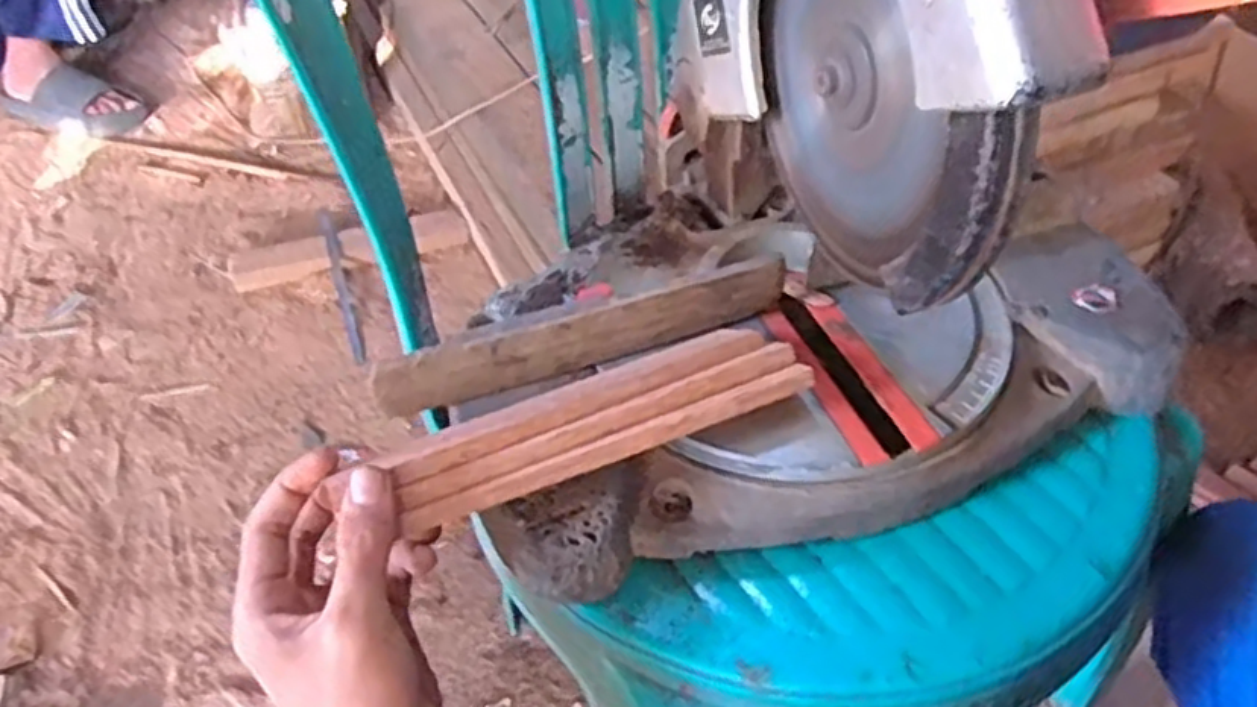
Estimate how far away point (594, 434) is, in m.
0.41
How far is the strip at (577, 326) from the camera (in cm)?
46.8
